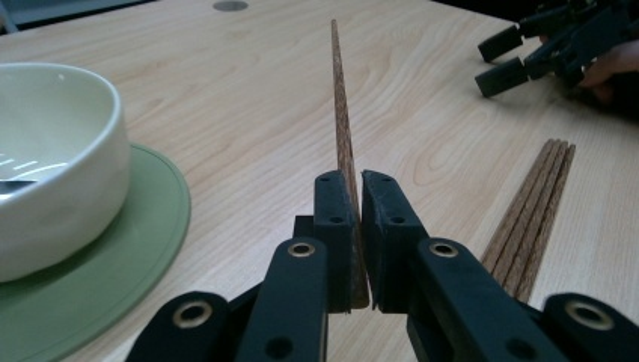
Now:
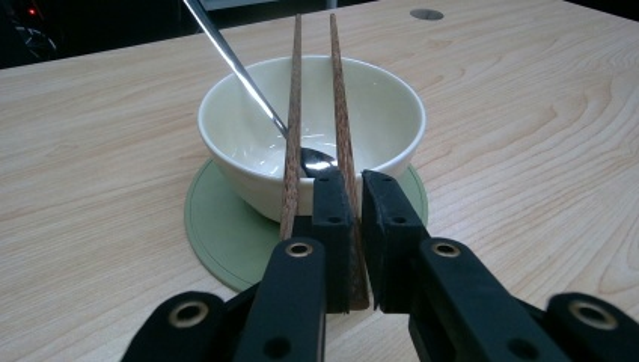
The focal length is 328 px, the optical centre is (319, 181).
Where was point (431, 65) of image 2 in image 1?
[225, 57]
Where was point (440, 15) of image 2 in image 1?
[245, 5]
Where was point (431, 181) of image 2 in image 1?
[202, 182]
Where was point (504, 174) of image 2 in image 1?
[281, 158]
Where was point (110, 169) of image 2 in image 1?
out of view
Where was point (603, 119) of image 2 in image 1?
[380, 87]
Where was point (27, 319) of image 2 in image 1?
out of view
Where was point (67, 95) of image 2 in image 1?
out of view
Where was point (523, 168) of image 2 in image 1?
[301, 147]
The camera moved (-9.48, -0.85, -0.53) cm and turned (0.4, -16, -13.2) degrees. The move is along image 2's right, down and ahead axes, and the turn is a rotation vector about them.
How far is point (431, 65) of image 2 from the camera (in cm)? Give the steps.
Same point in image 1: (225, 57)
Lens distortion: small
Without the rotation = (225, 57) rotated by (-0.4, 16, 13.2) degrees = (348, 56)
Disparity in x = 348 − 431 = -83 px
Pixels from centre = 348 − 319 = 29 px
Depth = (focal length × move right − pixels from centre × move ahead) ÷ disparity = (328 × (-9.48) − 29 × (-0.53)) ÷ (-83) = (-3109.44 − (-15.37)) ÷ (-83) = -3094.07 ÷ (-83) = 37.3 cm
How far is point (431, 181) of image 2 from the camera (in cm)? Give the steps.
Same point in image 1: (202, 182)
Lens distortion: small
Without the rotation = (202, 182) rotated by (-0.4, 16, 13.2) degrees = (300, 169)
Disparity in x = 300 − 431 = -131 px
Pixels from centre = 300 − 319 = -19 px
Depth = (focal length × move right − pixels from centre × move ahead) ÷ disparity = (328 × (-9.48) − (-19) × (-0.53)) ÷ (-131) = (-3109.44 − 10.07) ÷ (-131) = -3119.51 ÷ (-131) = 23.8 cm
